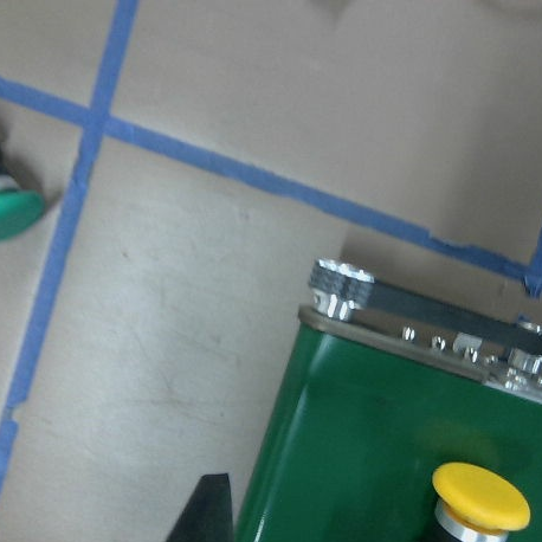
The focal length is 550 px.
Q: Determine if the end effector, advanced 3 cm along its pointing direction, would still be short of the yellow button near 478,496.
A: yes
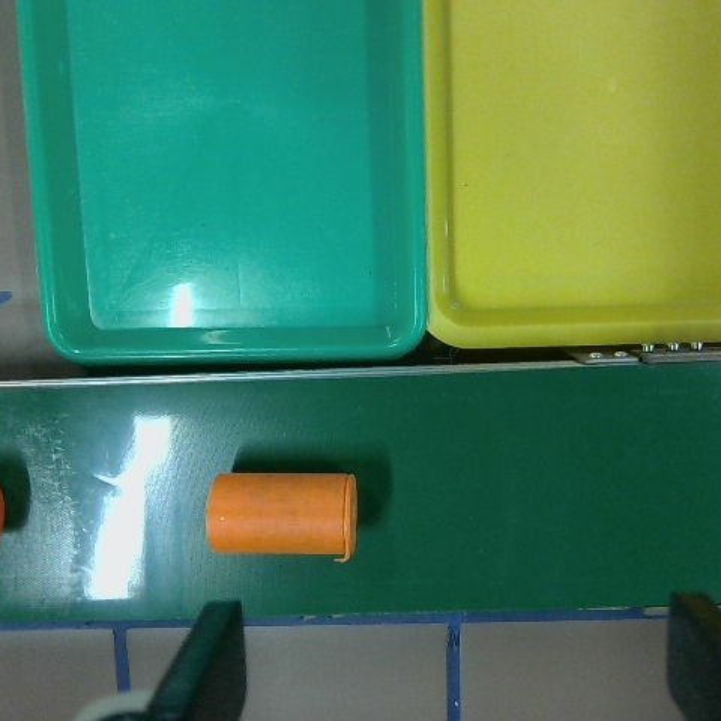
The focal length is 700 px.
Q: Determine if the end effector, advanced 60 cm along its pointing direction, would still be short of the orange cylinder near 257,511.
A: no
